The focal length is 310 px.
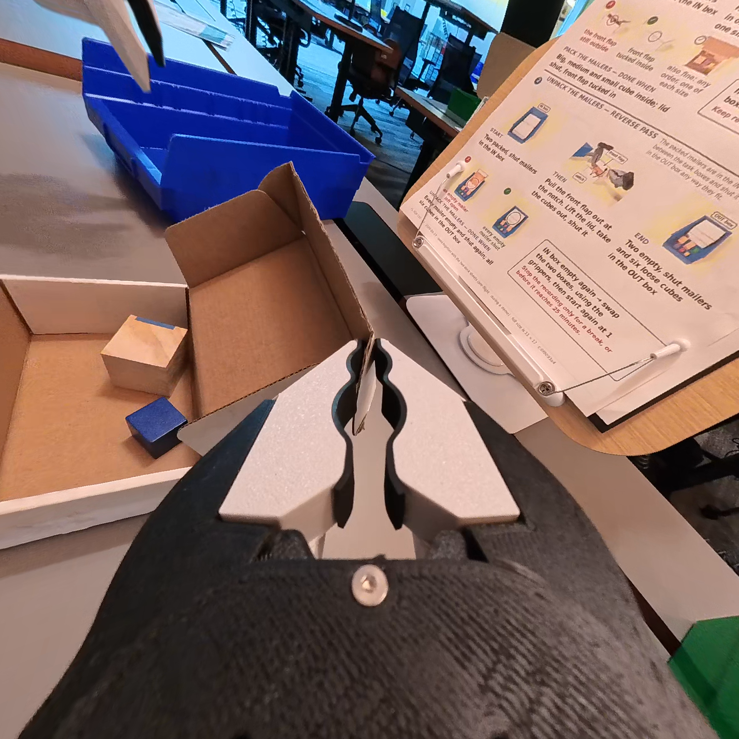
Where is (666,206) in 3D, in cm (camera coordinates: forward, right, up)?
(23.1, 22.1, 12.1)

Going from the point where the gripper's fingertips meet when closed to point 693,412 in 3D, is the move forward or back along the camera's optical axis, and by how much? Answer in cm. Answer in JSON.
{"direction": "forward", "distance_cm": 6.4}

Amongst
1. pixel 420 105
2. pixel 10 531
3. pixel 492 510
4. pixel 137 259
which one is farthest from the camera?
pixel 420 105

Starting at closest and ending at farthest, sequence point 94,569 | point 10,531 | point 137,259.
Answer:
point 10,531
point 94,569
point 137,259

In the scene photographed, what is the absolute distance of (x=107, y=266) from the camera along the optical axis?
0.293m

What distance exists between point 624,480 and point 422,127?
7.215 ft

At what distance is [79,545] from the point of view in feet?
0.568

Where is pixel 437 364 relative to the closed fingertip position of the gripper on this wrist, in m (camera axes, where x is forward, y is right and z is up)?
(0.231, 0.084, -0.008)

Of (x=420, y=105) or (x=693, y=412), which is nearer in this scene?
(x=693, y=412)

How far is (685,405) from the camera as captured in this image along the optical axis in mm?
219

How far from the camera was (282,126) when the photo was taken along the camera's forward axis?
21.15 inches

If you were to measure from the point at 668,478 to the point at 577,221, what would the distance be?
1.913m

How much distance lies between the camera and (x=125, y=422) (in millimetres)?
215

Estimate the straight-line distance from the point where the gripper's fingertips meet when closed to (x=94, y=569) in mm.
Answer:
196

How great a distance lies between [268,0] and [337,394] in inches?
195.27

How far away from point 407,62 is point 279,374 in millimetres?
5357

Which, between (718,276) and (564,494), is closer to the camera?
(564,494)

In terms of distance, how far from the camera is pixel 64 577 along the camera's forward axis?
0.538 feet

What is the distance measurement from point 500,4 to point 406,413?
724.2 centimetres

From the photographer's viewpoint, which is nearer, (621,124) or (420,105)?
(621,124)

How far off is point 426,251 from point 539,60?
0.202m

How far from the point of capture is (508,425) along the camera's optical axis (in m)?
0.357

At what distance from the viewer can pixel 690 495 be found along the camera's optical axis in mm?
1622

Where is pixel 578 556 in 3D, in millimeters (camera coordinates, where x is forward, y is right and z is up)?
(57, 39, -35)

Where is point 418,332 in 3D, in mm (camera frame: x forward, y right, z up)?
(411, 65, 49)

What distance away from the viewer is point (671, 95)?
237 mm

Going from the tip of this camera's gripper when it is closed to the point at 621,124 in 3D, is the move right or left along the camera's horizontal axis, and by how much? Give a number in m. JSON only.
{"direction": "right", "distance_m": 0.204}
